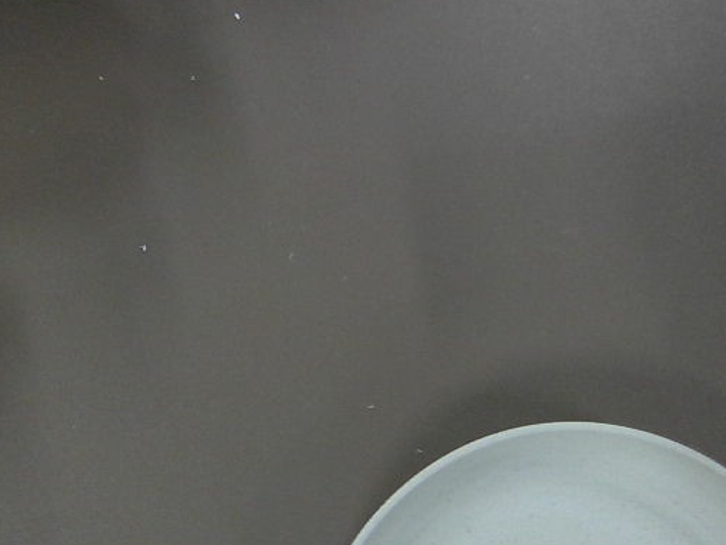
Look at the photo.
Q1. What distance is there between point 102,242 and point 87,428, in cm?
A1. 7.5

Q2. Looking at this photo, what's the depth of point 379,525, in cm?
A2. 24.3

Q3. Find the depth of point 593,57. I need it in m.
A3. 0.299

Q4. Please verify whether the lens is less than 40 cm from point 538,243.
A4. Yes.

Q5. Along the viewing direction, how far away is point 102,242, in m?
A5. 0.273

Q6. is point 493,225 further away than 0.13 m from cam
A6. Yes.

